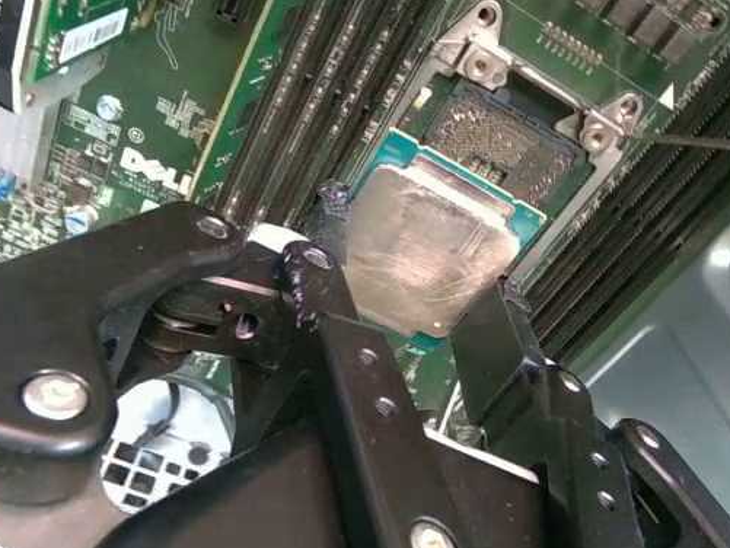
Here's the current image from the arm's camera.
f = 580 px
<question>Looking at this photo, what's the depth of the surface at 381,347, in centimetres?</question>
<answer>9.0 centimetres, roughly.</answer>
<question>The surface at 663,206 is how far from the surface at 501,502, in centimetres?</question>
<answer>They're about 16.2 centimetres apart.</answer>
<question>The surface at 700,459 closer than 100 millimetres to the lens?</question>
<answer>No.</answer>
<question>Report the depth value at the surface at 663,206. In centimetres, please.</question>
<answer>20.6 centimetres.</answer>
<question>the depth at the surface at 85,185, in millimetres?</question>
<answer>That's 206 millimetres.</answer>
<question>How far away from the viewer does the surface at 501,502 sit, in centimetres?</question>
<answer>Roughly 8.1 centimetres.</answer>
